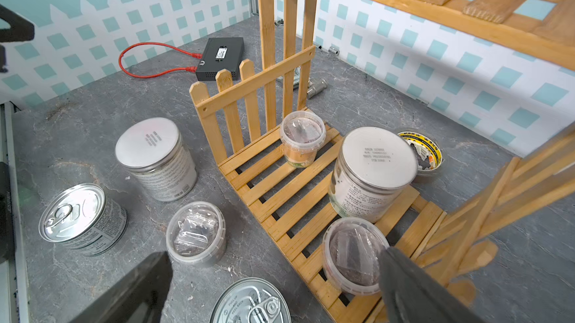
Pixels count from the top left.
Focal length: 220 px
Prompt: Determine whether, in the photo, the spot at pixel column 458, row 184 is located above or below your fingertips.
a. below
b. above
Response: b.

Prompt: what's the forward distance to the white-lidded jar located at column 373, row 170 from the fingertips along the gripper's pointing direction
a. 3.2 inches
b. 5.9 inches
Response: b.

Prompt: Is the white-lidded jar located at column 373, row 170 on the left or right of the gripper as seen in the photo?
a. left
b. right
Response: b.

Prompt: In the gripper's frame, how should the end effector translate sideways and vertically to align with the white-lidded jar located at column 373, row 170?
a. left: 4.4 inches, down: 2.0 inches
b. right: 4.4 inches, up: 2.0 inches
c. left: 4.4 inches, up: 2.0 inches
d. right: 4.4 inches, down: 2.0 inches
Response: d.

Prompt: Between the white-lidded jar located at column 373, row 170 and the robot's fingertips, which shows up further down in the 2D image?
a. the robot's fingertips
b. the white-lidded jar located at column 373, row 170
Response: a.

